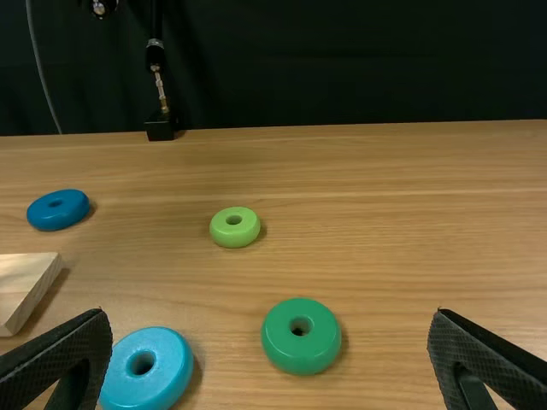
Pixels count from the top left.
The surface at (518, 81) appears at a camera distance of 0.615 m.
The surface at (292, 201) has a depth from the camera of 0.408 m.
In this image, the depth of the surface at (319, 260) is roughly 0.322 m.
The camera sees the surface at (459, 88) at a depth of 0.632 m.
